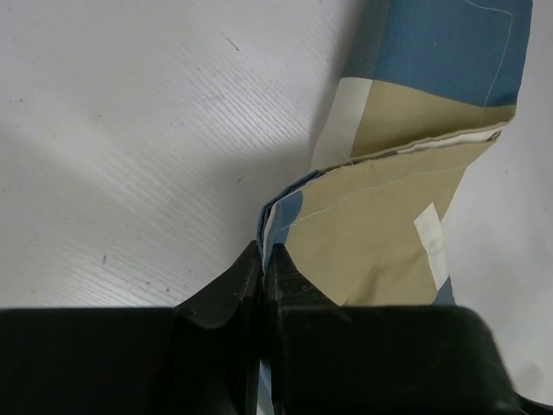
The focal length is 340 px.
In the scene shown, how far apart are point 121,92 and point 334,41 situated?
134 millimetres

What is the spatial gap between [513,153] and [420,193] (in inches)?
4.80

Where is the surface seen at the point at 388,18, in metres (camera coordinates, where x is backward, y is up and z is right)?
(-0.215, 0.119, 0.071)

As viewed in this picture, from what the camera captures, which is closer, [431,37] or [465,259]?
[431,37]

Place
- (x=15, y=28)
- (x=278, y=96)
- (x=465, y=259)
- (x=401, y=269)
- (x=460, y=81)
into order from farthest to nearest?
(x=465, y=259), (x=401, y=269), (x=460, y=81), (x=278, y=96), (x=15, y=28)

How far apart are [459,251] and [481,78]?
0.495 feet

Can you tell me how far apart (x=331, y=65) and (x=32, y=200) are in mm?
192

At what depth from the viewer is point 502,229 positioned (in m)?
0.333

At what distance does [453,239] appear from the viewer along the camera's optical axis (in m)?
0.305

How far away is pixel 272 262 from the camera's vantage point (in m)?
0.115

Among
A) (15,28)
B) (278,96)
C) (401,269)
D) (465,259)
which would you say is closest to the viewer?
(15,28)

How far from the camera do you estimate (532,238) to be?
1.169ft

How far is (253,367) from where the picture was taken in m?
0.101

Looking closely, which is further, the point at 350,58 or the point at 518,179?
the point at 518,179

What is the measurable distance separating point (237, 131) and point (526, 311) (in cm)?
39.4

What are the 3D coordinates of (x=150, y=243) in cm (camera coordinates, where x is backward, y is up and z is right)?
(-21.0, -2.2, -7.7)

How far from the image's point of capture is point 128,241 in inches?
8.04

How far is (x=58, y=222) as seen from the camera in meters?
0.189

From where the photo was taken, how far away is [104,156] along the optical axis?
18.8 centimetres

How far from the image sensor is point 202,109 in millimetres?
201

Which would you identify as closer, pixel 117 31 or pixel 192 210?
pixel 117 31

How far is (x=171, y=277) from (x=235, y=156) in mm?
87

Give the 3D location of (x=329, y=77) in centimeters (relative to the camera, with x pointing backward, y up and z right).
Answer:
(-22.4, 8.5, 3.5)
